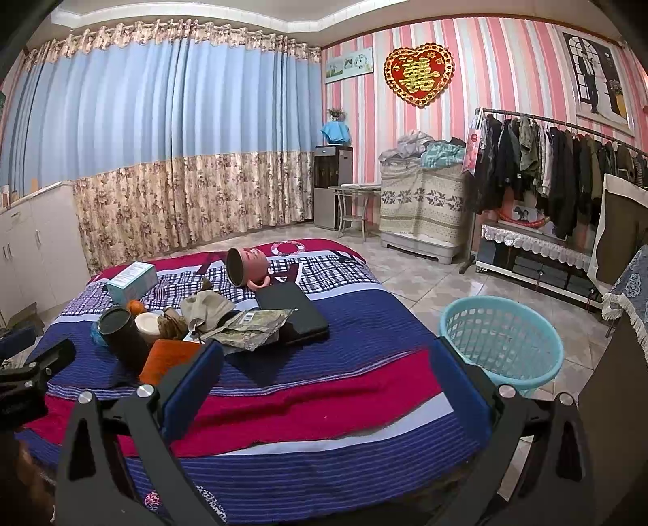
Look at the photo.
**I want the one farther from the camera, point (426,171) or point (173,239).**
Point (173,239).

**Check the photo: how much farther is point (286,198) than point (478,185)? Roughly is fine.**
Approx. 5 ft.

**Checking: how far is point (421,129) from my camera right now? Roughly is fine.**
Approx. 7 ft.

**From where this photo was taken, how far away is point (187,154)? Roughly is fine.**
Approx. 7 ft.

